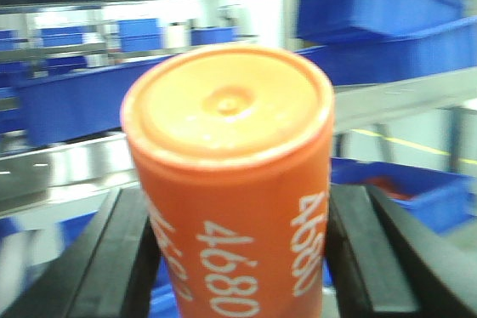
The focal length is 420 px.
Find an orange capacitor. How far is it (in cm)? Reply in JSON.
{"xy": [229, 190], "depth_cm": 7.6}
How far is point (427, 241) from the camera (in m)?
0.083
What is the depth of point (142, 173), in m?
0.084
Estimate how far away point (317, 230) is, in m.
0.091
